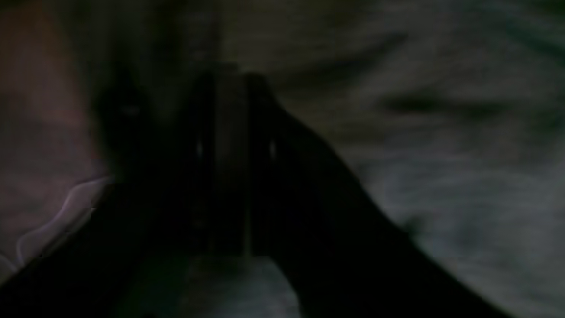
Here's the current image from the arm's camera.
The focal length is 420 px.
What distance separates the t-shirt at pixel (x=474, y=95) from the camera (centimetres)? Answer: 13 centimetres
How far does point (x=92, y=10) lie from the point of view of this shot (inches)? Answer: 6 inches
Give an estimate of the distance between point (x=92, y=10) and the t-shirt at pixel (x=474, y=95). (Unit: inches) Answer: 5 inches
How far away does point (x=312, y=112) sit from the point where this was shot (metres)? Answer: 0.14 metres
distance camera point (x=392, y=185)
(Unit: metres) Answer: 0.14 metres
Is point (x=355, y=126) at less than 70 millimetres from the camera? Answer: no
